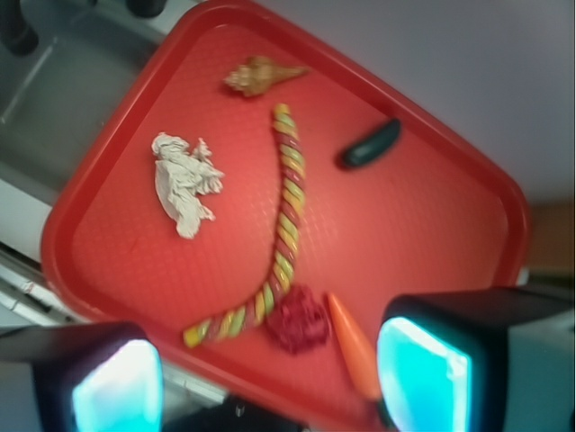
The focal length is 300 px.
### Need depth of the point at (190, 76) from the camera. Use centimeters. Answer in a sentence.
The point at (190, 76) lies at roughly 24.4 cm from the camera.

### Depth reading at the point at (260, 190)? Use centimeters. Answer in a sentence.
The point at (260, 190) sits 24.7 cm from the camera.

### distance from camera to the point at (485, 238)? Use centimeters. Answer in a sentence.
The scene depth at the point at (485, 238) is 29.1 cm.

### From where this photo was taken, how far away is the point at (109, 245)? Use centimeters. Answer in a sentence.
The photo places the point at (109, 245) at a depth of 22.2 cm.

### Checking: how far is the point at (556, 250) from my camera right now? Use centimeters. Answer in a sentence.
The depth of the point at (556, 250) is 26.3 cm.

